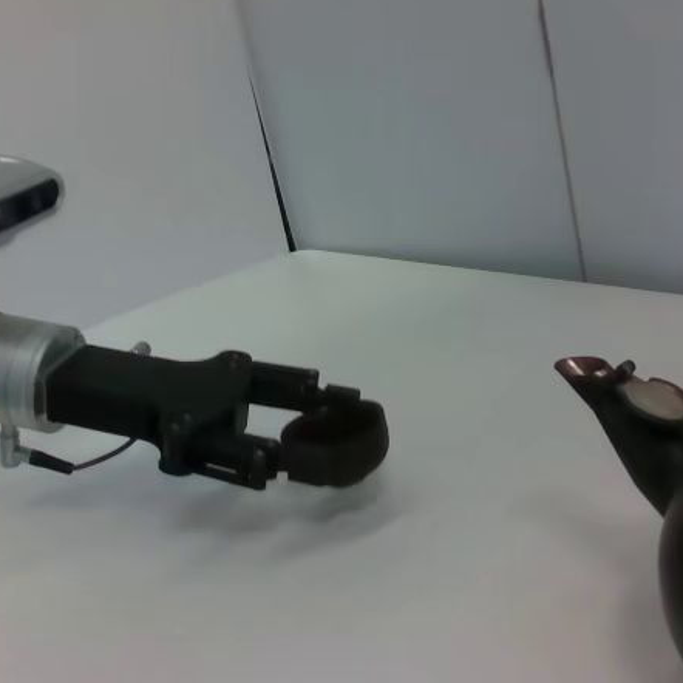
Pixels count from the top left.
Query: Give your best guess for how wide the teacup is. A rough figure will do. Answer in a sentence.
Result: The breadth of the teacup is about 51mm.
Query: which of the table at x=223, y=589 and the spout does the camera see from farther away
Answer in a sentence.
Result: Comparing the spout and the table, the more distant object is the table.
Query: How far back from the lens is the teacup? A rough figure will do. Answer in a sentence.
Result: The camera sees the teacup at a depth of 431mm.
